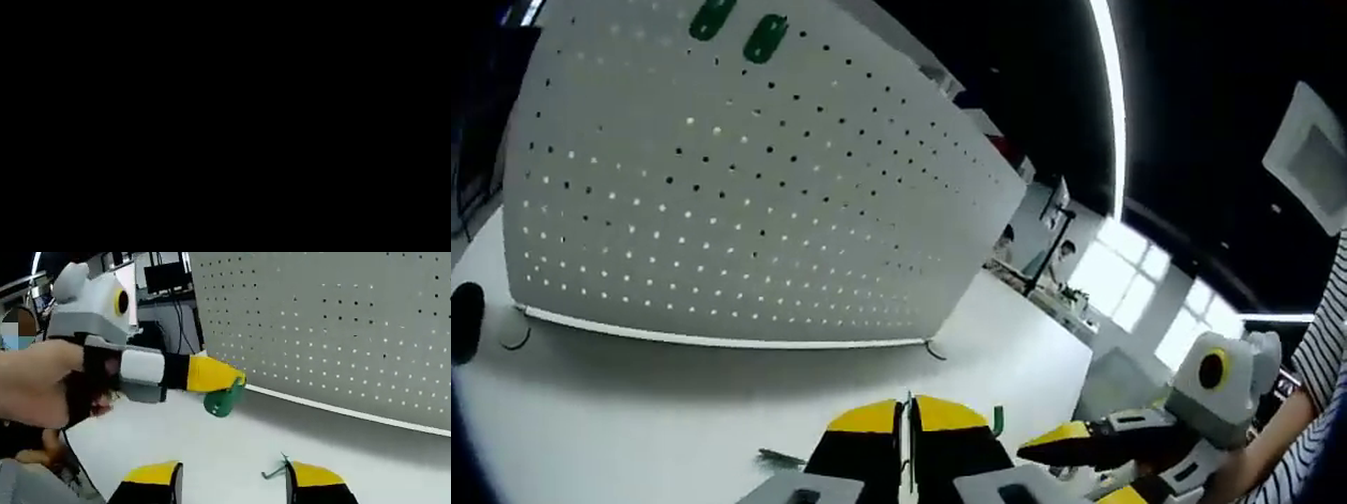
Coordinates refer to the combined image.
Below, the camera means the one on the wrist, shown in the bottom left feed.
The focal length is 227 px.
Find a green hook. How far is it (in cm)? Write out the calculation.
Position in the image: (221, 403)
Edges: (205, 410), (243, 391)
Apparent span = √((243 − 205)² + (410 − 391)²) = 42 px
Physical span ≈ 3.4 cm
Depth = focal length × physical span / apparent span = 227 × 3.4 / 42 = 18.4 cm
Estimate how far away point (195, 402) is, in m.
0.497
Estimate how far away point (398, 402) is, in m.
0.296
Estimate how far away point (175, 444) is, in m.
0.377
